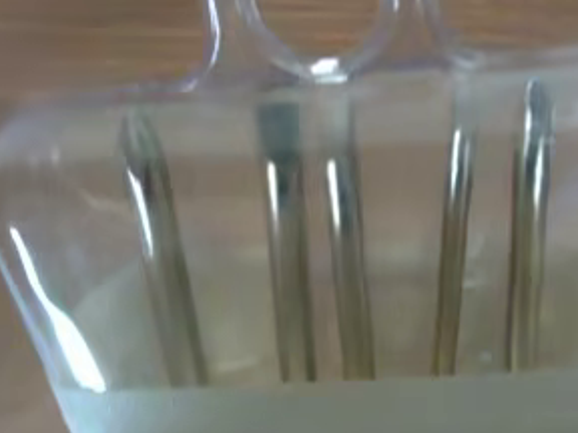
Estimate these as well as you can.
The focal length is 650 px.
Checking: how far is pixel (247, 5) from my camera right now?
Options: 0.606 m | 0.369 m | 0.224 m | 0.137 m
Answer: 0.224 m
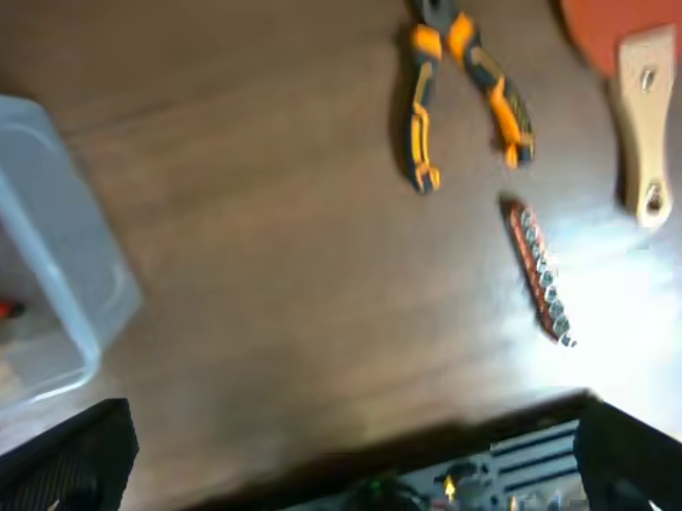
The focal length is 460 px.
Checking: how far is pixel (675, 84) from my camera right now?
Options: 0.073 m | 0.307 m | 0.150 m | 0.628 m
Answer: 0.307 m
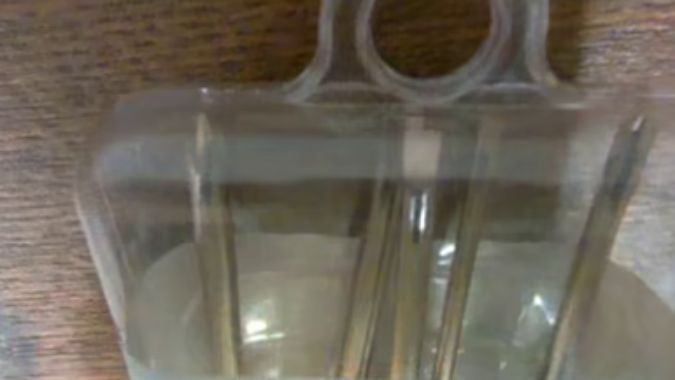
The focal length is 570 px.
Checking: how far is pixel (144, 27) from my camera right now?
Options: 0.077 m | 0.036 m | 0.017 m
Answer: 0.077 m
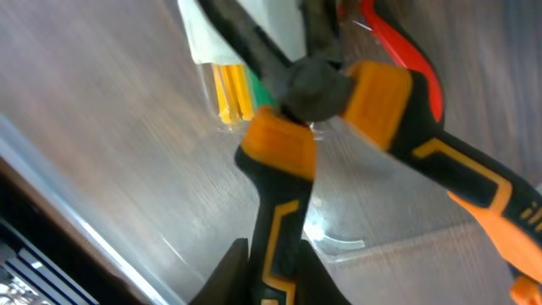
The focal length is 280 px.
Checking: how far is pixel (438, 188) from my camera right now?
Options: 0.165 m | 0.066 m | 0.261 m | 0.105 m
Answer: 0.165 m
